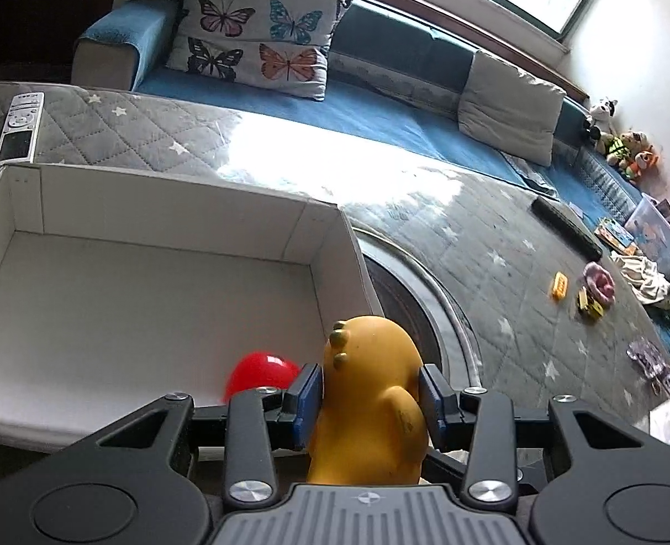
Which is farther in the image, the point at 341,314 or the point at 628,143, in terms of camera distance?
the point at 628,143

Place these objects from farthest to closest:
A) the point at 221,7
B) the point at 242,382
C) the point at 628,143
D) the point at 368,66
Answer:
1. the point at 628,143
2. the point at 368,66
3. the point at 221,7
4. the point at 242,382

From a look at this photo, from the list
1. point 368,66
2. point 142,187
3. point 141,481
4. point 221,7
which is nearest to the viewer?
point 141,481

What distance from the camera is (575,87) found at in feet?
7.291

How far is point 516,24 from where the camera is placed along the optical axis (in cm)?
220.1

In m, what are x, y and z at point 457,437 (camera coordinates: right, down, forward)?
(0.031, 0.043, 0.098)

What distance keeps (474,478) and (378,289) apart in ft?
1.060

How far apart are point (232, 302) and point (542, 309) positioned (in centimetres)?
36.5

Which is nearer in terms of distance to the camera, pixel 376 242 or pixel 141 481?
pixel 141 481

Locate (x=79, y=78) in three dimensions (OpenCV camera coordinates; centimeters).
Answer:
(-76.4, -56.2, 93.9)

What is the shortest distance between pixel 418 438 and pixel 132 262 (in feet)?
0.859

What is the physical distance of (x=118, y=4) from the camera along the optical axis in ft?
4.582

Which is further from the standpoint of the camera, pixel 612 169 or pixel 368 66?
pixel 612 169

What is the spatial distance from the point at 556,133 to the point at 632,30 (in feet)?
3.471

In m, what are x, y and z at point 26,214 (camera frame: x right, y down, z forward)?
(-0.246, -0.046, 0.255)

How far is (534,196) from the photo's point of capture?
2.332ft

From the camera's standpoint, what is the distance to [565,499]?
0.172ft

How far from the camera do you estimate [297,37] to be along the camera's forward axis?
4.487 feet

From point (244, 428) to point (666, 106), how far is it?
2.679m

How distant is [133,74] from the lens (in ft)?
3.246

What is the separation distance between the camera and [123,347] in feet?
0.819

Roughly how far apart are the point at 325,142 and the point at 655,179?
2.215 m

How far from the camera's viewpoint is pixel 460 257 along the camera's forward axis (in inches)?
18.37
